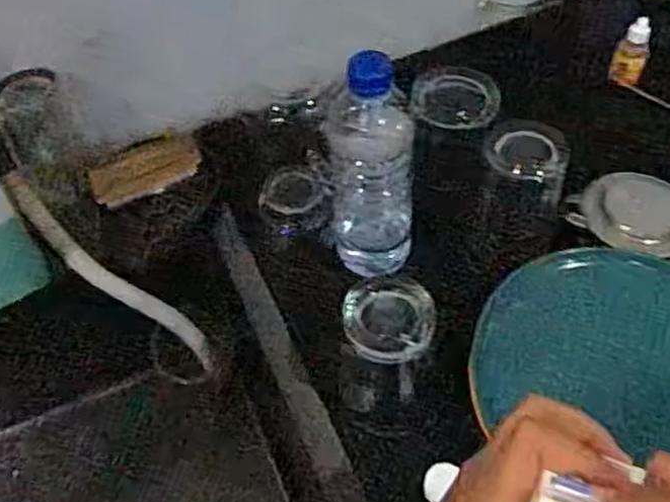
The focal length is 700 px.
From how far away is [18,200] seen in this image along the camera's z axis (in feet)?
2.158

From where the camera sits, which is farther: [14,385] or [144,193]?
[14,385]

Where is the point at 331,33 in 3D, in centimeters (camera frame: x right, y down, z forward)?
(-0.4, -26.2, 81.2)

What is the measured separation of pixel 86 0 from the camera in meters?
0.627

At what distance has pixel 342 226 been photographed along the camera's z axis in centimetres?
62.3

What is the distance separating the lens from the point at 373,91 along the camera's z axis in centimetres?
48.8

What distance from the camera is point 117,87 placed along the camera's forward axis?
700 millimetres

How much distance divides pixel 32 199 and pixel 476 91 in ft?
1.442

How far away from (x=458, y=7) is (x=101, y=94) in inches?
16.98

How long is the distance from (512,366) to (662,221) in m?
0.195

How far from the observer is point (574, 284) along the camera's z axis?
523 millimetres

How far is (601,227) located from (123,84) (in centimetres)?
48.3

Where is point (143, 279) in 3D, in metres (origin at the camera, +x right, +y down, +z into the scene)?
(-0.200, 0.027, 0.726)

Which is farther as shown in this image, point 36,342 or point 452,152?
point 36,342

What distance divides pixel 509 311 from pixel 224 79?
431 mm

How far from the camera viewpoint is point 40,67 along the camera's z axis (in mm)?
619

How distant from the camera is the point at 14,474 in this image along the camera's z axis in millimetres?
777

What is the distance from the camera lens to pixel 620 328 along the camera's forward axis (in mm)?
519

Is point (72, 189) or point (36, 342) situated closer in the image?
point (72, 189)

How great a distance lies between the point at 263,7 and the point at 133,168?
24.4 cm

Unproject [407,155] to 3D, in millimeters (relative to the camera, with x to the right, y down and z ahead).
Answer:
(54, -74, 525)
